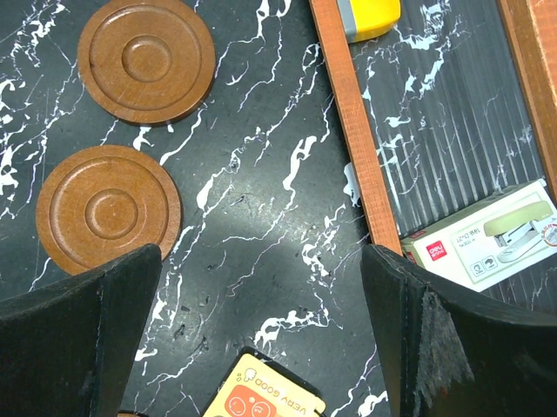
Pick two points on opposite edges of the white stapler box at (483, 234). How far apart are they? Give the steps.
Actual size ≈ 6.0 cm
Edges: (469, 206), (506, 278)
Size in the image = √((506 - 469)² + (278 - 206)²) = 81 px
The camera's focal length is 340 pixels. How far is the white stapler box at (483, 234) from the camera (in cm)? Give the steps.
Depth = focal length × actual size / size in the image = 340 × 6.0 / 81 = 25.2 cm
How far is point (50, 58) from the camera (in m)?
0.279
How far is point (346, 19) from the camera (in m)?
0.278
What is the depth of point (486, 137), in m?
0.308
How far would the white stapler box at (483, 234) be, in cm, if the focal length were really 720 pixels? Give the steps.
Depth = focal length × actual size / size in the image = 720 × 6.0 / 81 = 53.3 cm
